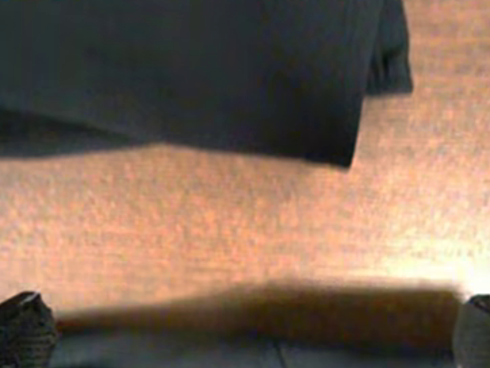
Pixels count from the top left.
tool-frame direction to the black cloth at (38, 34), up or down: up
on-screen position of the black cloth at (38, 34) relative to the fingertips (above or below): above
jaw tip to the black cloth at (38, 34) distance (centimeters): 11.7
